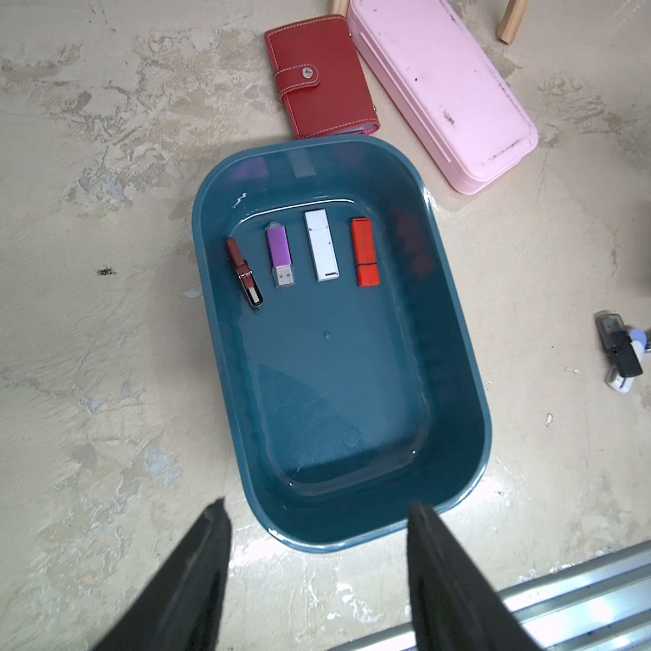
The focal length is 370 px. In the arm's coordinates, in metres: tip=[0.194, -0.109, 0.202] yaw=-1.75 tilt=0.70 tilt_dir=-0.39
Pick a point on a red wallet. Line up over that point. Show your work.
Red wallet: pixel (318, 75)
Spot straight below the gripper: (284, 443)
Error right in the image ~ 0.022 m
Error up in the image ~ 0.287 m
Image right, in the arm's axes = (cos(yaw), sin(yaw)) = (cos(-1.75), sin(-1.75)) = (-0.178, -0.984)
Image up, in the arm's axes = (-sin(yaw), cos(yaw)) = (0.984, -0.178)
Move = error right * image right + error up * image up = 0.022 * (-0.178, -0.984) + 0.287 * (0.984, -0.178) = (0.278, -0.073) m
Goal = tip + move = (0.194, -0.109) + (0.278, -0.073) = (0.472, -0.182) m
Distance to move = sqrt(0.278**2 + (-0.073)**2) = 0.287 m
Lined up before the move (within 0.02 m)? 0.287 >= 0.02, so no
